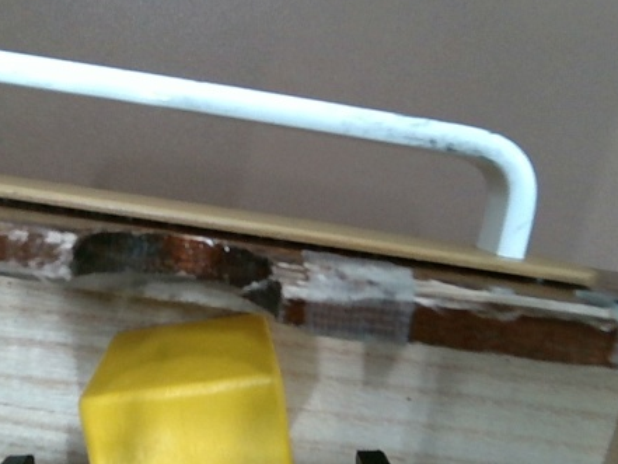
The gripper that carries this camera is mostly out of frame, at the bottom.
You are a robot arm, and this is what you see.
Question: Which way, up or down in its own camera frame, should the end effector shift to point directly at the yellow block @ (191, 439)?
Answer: up

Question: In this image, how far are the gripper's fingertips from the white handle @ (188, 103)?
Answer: ~104 millimetres

